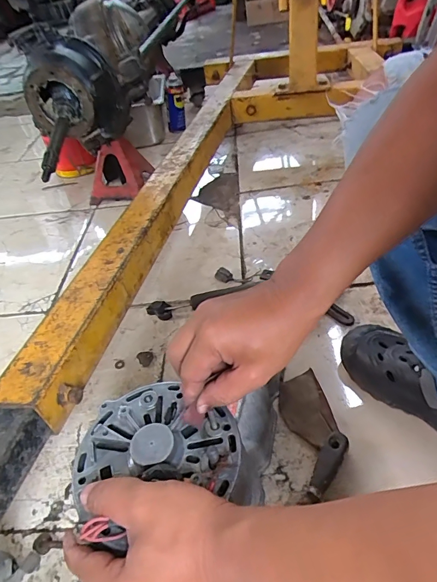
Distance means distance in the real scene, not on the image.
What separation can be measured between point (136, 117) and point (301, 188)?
559mm

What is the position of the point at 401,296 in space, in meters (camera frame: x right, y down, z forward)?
(0.212, 0.007, 0.450)

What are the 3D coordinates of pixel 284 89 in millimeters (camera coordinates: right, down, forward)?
(168, -509, 980)

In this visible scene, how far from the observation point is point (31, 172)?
1.224 m

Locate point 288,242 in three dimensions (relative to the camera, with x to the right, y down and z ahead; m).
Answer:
(0.152, -0.106, 0.846)

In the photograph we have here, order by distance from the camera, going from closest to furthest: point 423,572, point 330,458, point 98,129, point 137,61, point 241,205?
1. point 423,572
2. point 330,458
3. point 137,61
4. point 98,129
5. point 241,205

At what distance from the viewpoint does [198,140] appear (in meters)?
0.901

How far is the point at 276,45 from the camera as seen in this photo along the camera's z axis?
1.674 m

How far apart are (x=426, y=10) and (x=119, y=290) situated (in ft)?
3.553

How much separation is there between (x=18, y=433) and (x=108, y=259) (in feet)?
0.944

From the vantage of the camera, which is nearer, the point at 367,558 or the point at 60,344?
the point at 367,558

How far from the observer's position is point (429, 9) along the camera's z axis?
1.000 m

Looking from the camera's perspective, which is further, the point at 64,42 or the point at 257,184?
the point at 257,184

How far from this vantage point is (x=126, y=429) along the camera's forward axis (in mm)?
329

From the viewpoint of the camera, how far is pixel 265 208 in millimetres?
960

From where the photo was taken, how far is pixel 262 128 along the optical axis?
1260mm

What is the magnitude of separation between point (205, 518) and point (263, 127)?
1.236 metres

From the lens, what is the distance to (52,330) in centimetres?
51.9

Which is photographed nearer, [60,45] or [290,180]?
[60,45]

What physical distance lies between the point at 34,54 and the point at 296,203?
0.626 metres

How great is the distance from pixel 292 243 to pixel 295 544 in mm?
706

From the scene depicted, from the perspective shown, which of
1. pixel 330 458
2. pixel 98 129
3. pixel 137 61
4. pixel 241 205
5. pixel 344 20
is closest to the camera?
pixel 330 458

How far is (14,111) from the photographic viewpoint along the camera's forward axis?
1.651 m
